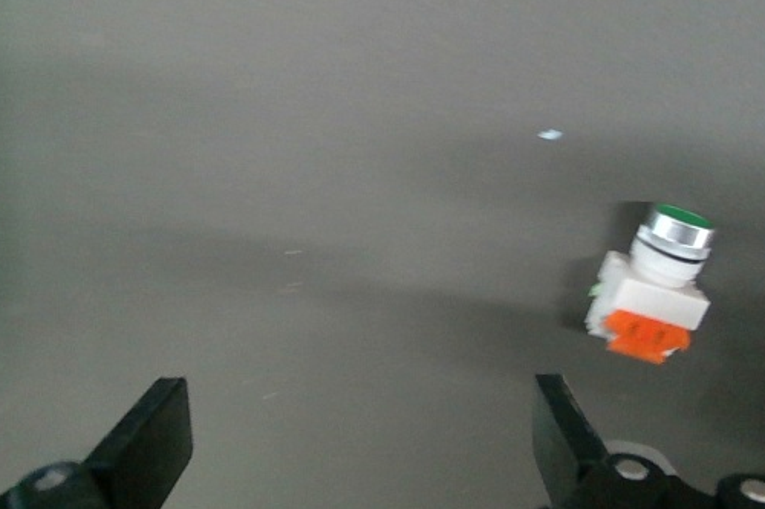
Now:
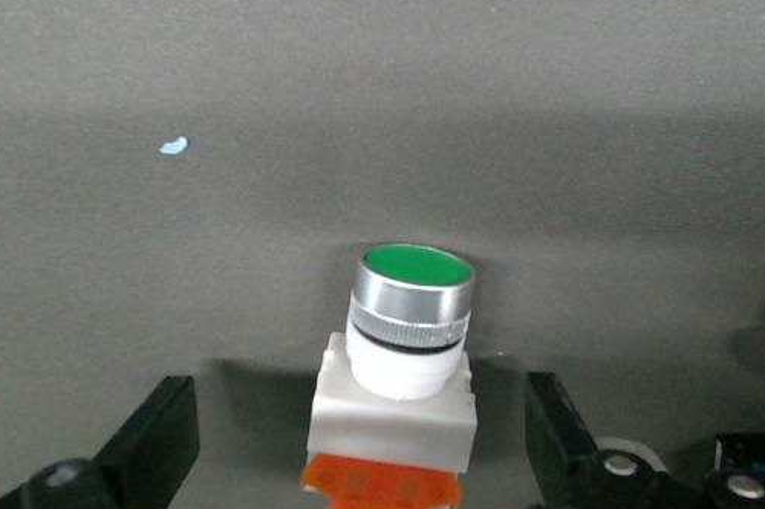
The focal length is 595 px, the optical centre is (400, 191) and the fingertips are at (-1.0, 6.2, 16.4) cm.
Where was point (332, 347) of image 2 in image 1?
[615, 258]
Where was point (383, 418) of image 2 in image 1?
[653, 293]
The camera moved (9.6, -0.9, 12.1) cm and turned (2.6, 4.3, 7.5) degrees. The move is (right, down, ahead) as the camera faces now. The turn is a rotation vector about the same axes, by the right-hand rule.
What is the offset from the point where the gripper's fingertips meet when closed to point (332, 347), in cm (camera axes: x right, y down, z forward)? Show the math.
In image 1: (615, 258)
Lens distortion: small
Corrected for the turn = (615, 258) rotated by (-2.6, -4.3, -7.5) degrees = (575, 258)
Shift in x = 575 - 332 = 243 px
Pixels from centre = 575 - 400 = 175 px
Depth = (focal length * move right - pixels from centre * move ahead) / shift = (595 * 9.6 - 175 * 12.1) / 243 = (5712 - 2117.5) / 243 = 3594.5 / 243 = 14.8 cm
Right of the camera = (x - centre x) * depth / focal length = (332 - 400) * 14.8 / 595 = -1.7 cm
Down from the camera = (y - centre y) * depth / focal length = (347 - 191) * 14.8 / 595 = 3.9 cm
From the fingertips = (right, down, depth) - fingertips = (-1.7, 3.9, 14.8) - (-1.0, 6.2, 16.4) = (-0.7, -2.3, -1.6) cm
Between the fingers? no
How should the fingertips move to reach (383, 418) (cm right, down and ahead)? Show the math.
In image 1: (653, 293)
Lens distortion: small
Corrected for the turn = (653, 293) rotated by (-2.6, -4.3, -7.5) degrees = (616, 287)
Shift in x = 616 - 383 = 233 px
Pixels from centre = 616 - 400 = 216 px
Depth = (focal length * move right - pixels from centre * move ahead) / shift = (595 * 9.6 - 216 * 12.1) / 233 = (5712 - 2613.6) / 233 = 3098.4 / 233 = 13.3 cm
Right of the camera = (x - centre x) * depth / focal length = (383 - 400) * 13.3 / 595 = -0.4 cm
Down from the camera = (y - centre y) * depth / focal length = (418 - 191) * 13.3 / 595 = 5.1 cm
From the fingertips = (right, down, depth) - fingertips = (-0.4, 5.1, 13.3) - (-1.0, 6.2, 16.4) = (0.6, -1.1, -3.1) cm
Between the fingers? maybe
